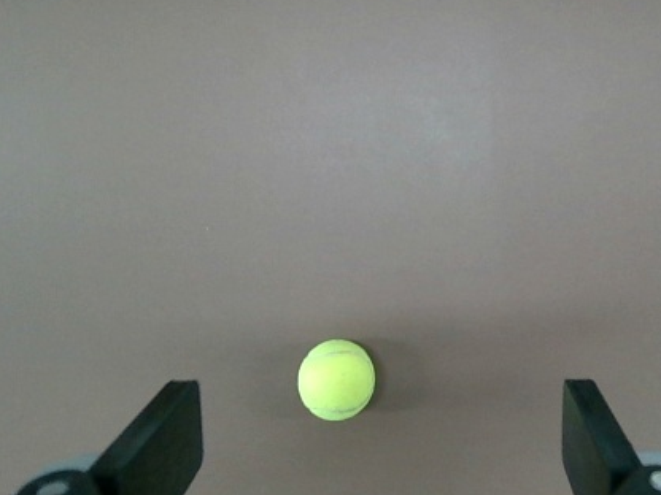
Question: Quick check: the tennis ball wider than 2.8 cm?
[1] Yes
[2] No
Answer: [1]

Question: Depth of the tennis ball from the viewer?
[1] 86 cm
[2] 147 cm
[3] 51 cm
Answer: [3]

